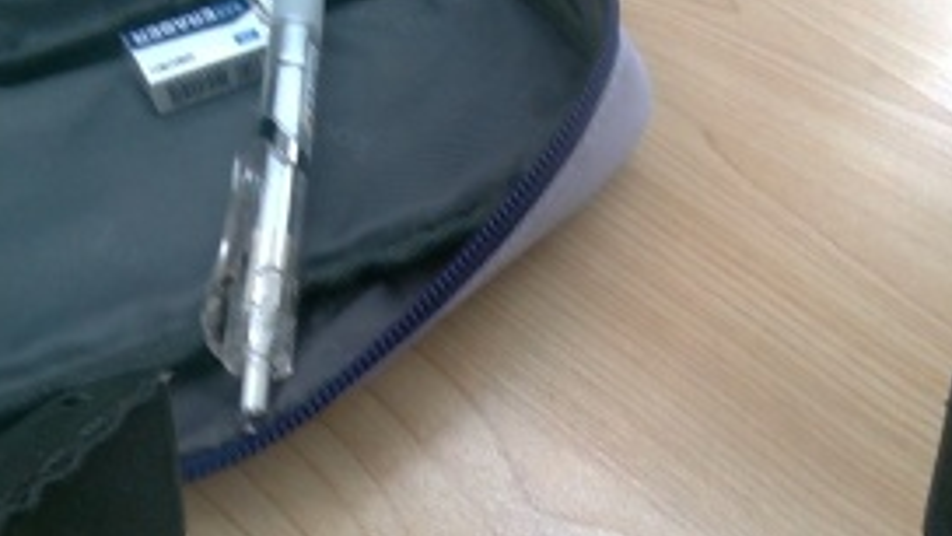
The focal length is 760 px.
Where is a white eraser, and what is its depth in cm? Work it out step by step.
Location: (197, 64)
Opposite edges: (193, 7), (222, 94)
Size in pixels = sqrt((222 - 193)^2 + (94 - 7)^2) = 92 px
Real size: about 2.2 cm
Distance from the camera = focal length * real size / size in pixels = 760 * 2.2 / 92 = 18.2 cm
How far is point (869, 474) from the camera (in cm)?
16.1
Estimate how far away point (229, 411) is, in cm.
13.6
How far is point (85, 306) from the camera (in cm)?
15.4
